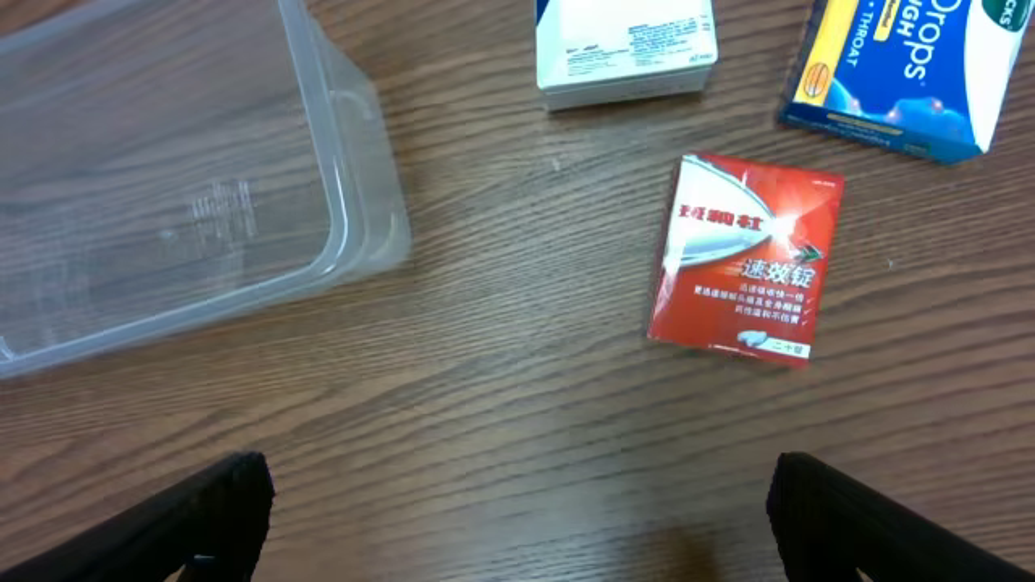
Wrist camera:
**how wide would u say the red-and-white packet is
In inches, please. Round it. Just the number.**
3

